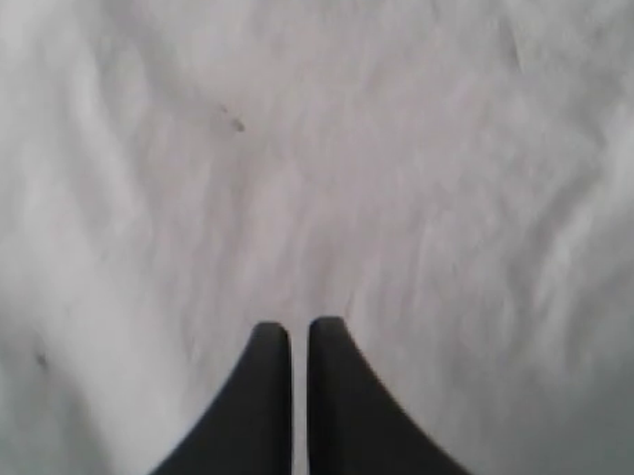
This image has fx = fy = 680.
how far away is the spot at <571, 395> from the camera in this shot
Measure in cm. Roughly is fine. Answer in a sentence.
From where the picture was taken, the spot at <571, 395> is about 21 cm away.

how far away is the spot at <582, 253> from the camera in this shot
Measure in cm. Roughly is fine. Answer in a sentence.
From where the picture was taken, the spot at <582, 253> is about 21 cm away.

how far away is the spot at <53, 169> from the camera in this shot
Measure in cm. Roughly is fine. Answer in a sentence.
From where the picture was taken, the spot at <53, 169> is about 25 cm away.

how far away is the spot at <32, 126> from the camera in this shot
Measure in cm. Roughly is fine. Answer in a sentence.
From where the picture was taken, the spot at <32, 126> is about 25 cm away.

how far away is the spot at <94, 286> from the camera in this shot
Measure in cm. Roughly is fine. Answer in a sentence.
From where the picture was taken, the spot at <94, 286> is about 24 cm away.

